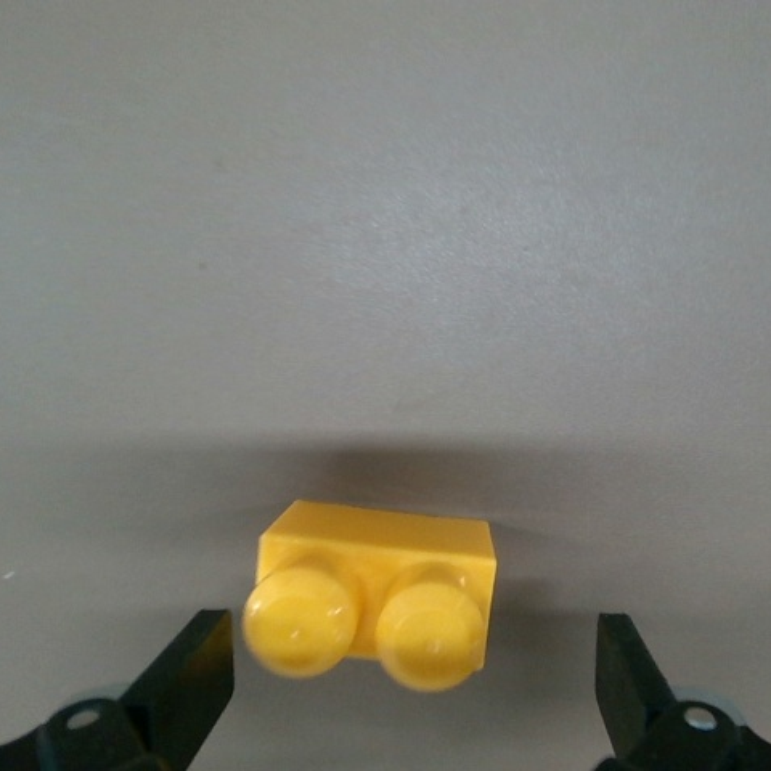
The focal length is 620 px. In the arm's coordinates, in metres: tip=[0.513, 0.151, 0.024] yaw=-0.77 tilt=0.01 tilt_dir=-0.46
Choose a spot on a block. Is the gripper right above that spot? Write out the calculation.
Block: at (375, 596)
Spot straight below the gripper: (417, 627)
Offset right in the image ~ -0.010 m
Offset up in the image ~ 0.011 m
Image right, in the arm's axes = (cos(yaw), sin(yaw)) = (cos(-0.77), sin(-0.77)) = (0.718, -0.696)
Image up, in the arm's axes = (-sin(yaw), cos(yaw)) = (0.696, 0.718)
Move = offset right * image right + offset up * image up = -0.010 * (0.718, -0.696) + 0.011 * (0.696, 0.718) = (0.000, 0.015) m
New position = tip + move = (0.513, 0.151) + (0.000, 0.015) = (0.513, 0.166) m
Distance to move = sqrt(0.000**2 + 0.015**2) = 0.015 m
Lined up (within 0.02 m)? 0.015 < 0.02, so yes
